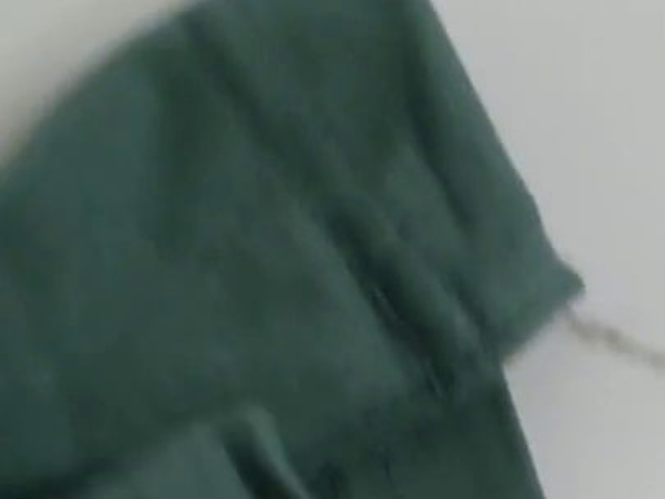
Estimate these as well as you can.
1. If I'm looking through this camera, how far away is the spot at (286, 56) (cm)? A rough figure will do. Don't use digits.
eighteen centimetres
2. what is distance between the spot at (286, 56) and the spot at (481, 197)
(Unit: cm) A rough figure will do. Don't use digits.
three centimetres
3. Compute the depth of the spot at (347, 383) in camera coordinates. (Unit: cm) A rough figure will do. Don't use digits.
seventeen centimetres
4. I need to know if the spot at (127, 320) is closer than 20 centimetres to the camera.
yes
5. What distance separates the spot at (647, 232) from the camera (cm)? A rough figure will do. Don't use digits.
eighteen centimetres
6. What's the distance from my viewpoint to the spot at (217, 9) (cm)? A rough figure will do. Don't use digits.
eighteen centimetres
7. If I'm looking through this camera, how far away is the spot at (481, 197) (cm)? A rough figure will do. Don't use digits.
seventeen centimetres
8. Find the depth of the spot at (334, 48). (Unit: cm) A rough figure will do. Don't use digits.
eighteen centimetres
